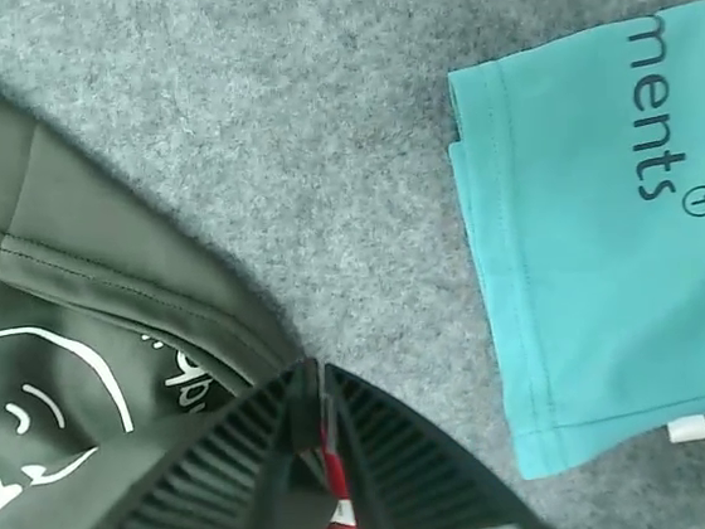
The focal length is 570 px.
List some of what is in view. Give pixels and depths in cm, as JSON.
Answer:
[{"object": "dark grey shirt", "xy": [67, 354], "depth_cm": 21.1}, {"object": "teal shirt", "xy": [620, 265], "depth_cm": 21.1}]

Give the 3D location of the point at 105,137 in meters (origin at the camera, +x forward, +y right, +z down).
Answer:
(0.232, -0.100, -0.051)

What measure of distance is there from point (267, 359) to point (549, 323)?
10.9 cm

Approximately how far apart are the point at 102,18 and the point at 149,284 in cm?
10.5

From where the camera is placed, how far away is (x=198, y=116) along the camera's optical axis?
0.745 feet

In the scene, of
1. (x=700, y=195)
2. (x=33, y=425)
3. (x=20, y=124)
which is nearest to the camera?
(x=33, y=425)

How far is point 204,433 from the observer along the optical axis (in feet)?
0.333

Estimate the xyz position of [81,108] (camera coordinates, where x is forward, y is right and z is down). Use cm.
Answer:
(23.1, -10.9, -6.2)

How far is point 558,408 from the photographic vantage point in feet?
0.727

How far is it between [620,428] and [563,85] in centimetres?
13.2

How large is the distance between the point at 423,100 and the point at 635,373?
0.131m

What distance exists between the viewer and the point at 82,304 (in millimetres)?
209

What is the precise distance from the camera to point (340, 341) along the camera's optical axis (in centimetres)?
23.7

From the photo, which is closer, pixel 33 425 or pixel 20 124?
pixel 33 425

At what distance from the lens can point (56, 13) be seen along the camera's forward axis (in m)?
0.226

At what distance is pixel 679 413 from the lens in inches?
8.59

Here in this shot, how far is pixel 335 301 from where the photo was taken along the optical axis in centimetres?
23.4

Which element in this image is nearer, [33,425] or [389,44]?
[33,425]
